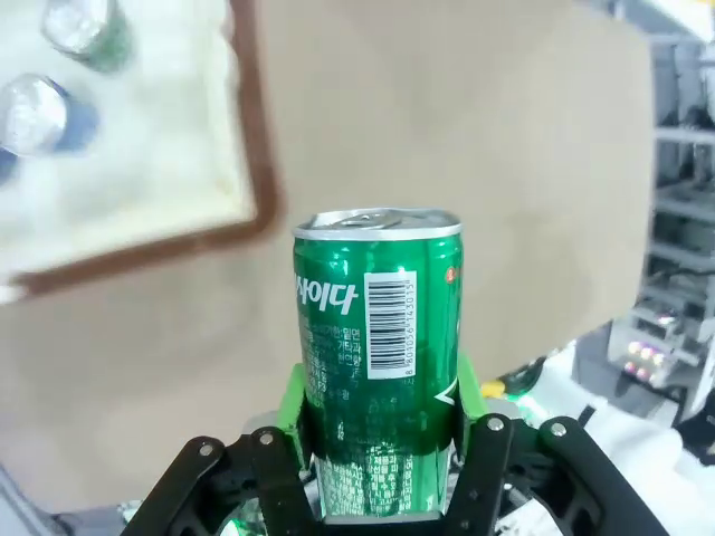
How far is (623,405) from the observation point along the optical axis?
117.54 inches

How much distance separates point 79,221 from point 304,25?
0.290 m

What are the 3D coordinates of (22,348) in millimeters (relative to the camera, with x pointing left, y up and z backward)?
(357, -79, -320)

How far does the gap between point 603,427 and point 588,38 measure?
0.736m

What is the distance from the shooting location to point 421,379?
10.9cm

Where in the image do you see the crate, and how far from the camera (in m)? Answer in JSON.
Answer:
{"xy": [254, 124], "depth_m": 0.364}

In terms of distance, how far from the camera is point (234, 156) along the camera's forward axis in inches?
14.41

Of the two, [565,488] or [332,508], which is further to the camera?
[332,508]

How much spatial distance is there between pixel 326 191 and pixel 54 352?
0.343 meters

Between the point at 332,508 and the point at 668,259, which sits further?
the point at 668,259

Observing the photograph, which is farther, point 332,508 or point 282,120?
point 282,120

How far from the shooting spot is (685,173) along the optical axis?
2.415 meters

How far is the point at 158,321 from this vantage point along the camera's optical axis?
38.1cm

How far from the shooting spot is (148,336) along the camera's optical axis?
0.380m

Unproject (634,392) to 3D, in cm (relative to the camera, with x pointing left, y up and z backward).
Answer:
(-250.0, -107.1, -297.4)

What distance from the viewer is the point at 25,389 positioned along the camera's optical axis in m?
0.329

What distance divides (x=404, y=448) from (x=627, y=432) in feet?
2.648

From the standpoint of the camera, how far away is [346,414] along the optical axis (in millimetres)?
112
